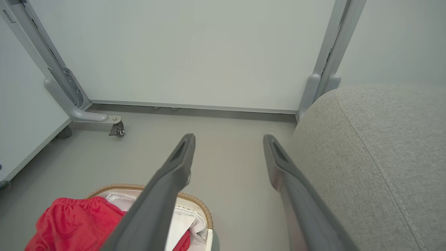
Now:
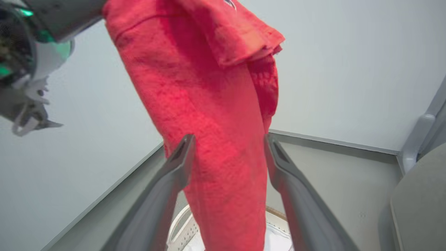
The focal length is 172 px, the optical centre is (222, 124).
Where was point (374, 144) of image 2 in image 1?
[276, 107]
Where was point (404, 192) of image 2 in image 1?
[292, 147]
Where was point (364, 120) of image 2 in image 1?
[266, 85]
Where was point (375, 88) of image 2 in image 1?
[270, 52]
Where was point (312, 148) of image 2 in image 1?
[227, 118]
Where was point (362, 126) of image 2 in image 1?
[265, 90]
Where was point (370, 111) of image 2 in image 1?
[269, 75]
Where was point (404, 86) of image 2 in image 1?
[293, 49]
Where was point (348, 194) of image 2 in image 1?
[257, 156]
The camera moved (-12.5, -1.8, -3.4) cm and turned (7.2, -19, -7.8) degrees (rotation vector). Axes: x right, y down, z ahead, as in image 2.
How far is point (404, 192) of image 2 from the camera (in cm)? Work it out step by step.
In image 1: (292, 147)
Lens distortion: too large to triangulate
Estimated depth ≈ 36.7 cm
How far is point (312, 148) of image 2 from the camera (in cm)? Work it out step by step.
In image 1: (227, 118)
Lens distortion: small
With the camera's turn undone = (227, 118) rotated by (-7.2, 19, 7.8) degrees = (286, 145)
Disparity in x = 286 - 312 = -26 px
Pixels from centre = 286 - 222 = 64 px
Depth = (focal length · move right - pixels from centre · move ahead) / disparity = (172 · (-12.5) - 64 · (-3.4)) / (-26) = (-2150 - (-217.6)) / (-26) = -1932.4 / (-26) = 74.3 cm
